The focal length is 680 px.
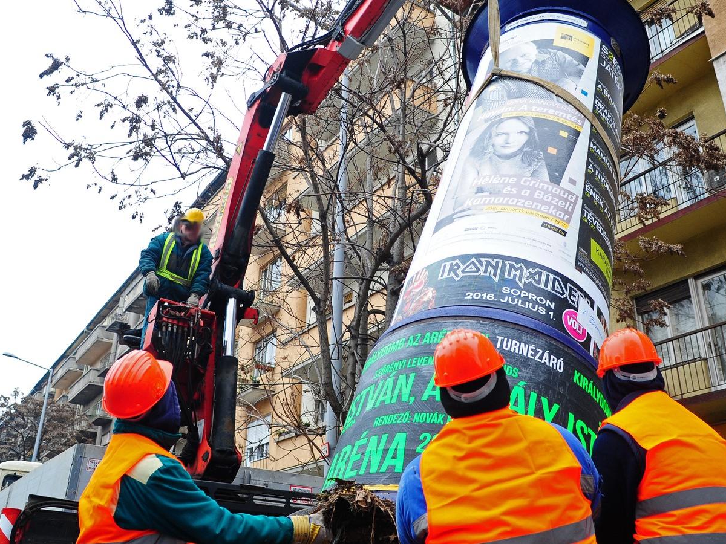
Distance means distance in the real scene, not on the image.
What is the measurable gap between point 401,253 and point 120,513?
7.42 meters

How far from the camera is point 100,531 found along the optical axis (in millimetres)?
2611

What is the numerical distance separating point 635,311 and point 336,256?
4.91 m

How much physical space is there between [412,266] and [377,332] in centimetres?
720

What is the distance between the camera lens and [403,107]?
33.1 ft

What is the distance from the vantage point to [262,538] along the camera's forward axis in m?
2.72

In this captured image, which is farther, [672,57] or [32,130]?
[672,57]

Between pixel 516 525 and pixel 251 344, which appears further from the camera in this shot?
pixel 251 344

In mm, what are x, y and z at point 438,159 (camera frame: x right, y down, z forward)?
(1544, -2310, 13839)

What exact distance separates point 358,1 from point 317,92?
1074 mm

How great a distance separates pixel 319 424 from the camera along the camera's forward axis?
14.5m

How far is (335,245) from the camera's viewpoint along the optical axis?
10027 mm

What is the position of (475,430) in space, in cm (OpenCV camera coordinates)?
(35, 49, 208)

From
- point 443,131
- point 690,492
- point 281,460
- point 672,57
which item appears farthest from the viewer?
point 281,460

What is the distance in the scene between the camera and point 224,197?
696 centimetres

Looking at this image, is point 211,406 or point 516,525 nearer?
point 516,525

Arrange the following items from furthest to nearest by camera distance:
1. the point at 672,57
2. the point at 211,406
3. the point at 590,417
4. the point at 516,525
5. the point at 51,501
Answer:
the point at 672,57 > the point at 211,406 > the point at 51,501 > the point at 590,417 > the point at 516,525

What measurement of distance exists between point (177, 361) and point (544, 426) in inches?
148

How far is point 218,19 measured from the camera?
9.75 m

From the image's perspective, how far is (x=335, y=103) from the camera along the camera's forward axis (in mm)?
11420

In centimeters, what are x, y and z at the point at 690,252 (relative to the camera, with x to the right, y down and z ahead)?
(620, -37, 1267)

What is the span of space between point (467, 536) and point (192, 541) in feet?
4.01

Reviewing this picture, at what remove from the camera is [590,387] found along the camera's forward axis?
3.32 metres
